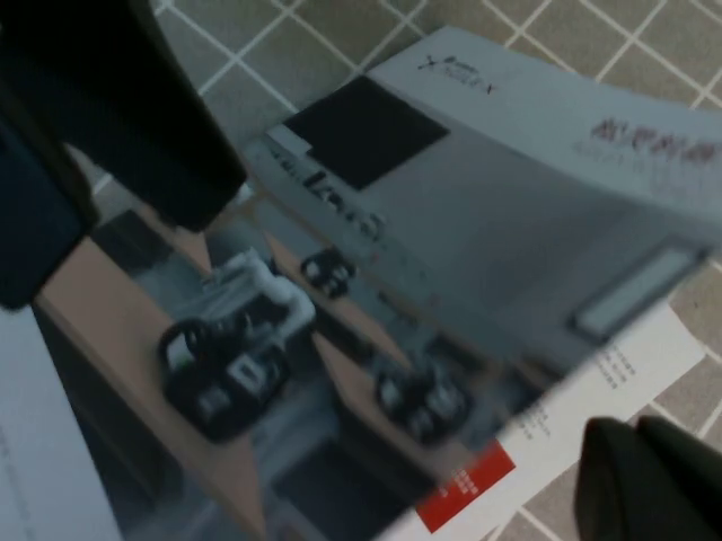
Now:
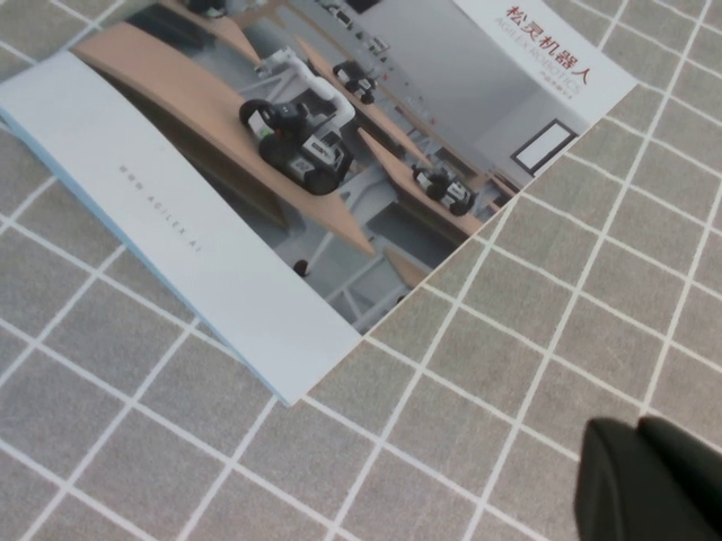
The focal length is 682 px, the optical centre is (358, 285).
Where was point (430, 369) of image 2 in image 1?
out of view
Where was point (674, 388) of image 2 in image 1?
out of view
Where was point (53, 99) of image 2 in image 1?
out of view
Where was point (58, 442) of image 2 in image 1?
out of view
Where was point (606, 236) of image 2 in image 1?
out of view
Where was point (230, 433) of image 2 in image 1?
out of view
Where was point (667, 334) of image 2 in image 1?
out of view
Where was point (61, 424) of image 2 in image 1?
out of view
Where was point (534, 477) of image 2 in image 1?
out of view
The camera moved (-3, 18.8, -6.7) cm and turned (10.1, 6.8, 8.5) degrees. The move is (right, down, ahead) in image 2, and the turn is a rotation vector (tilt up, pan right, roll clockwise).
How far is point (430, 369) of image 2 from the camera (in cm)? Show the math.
In image 1: out of view, so can't triangulate
Estimated depth ≈ 30.0 cm
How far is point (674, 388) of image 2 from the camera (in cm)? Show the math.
In image 1: out of view, so can't triangulate
Estimated depth ≈ 31.5 cm
